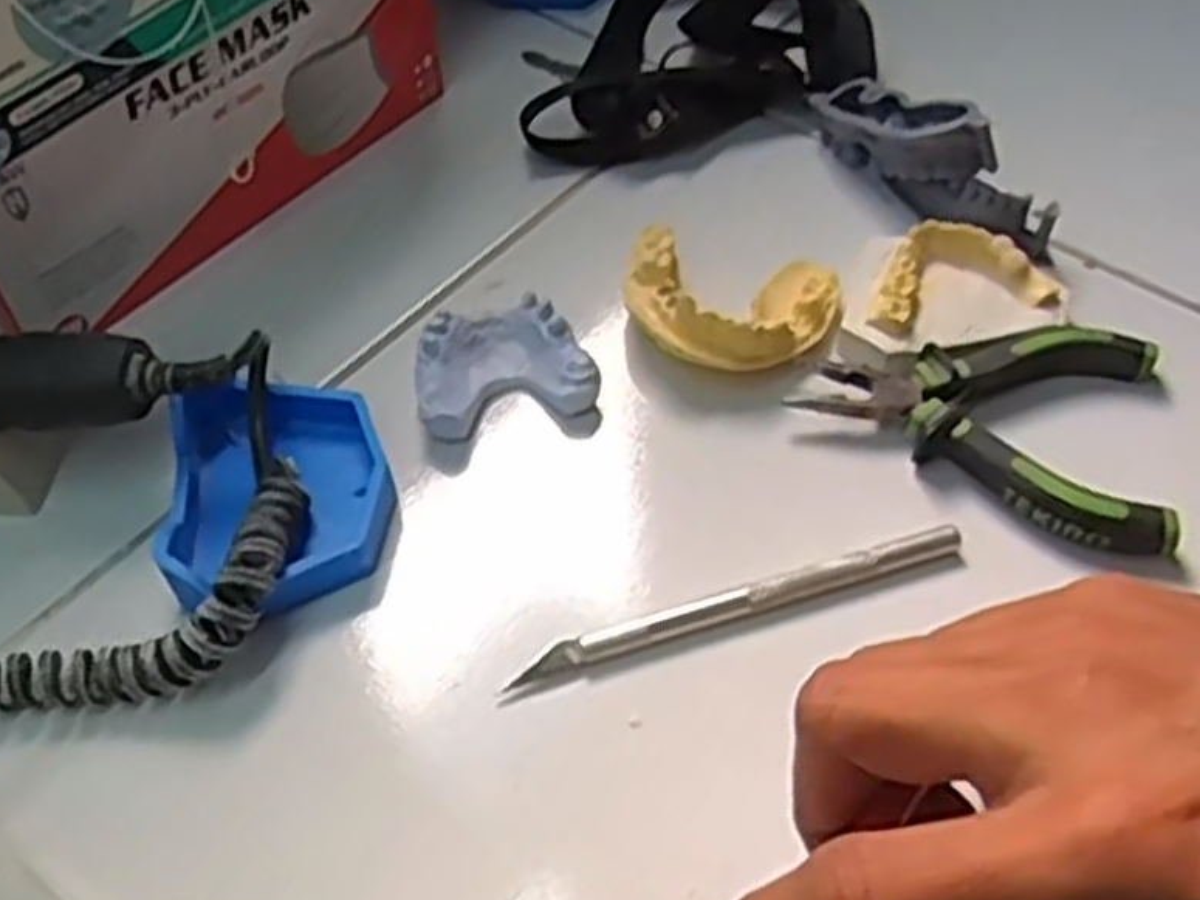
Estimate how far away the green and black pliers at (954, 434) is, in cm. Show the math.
Opposite edges: (785, 400), (1180, 532)
Actual size parallel to the image plane ≈ 13.4 cm
Size in pixels = √((1180 - 785)² + (532 - 400)²) = 416 px
Focal length ≈ 1230 px
Distance from the camera = focal length × actual size / size in pixels = 1230 × 13.4 / 416 = 39.6 cm
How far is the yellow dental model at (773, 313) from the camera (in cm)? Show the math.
Opposite edges: (626, 272), (838, 323)
Actual size parallel to the image plane ≈ 7.4 cm
Size in pixels = √((838 - 626)² + (323 - 272)²) = 218 px
Distance from the camera = focal length × actual size / size in pixels = 1230 × 7.4 / 218 = 41.8 cm
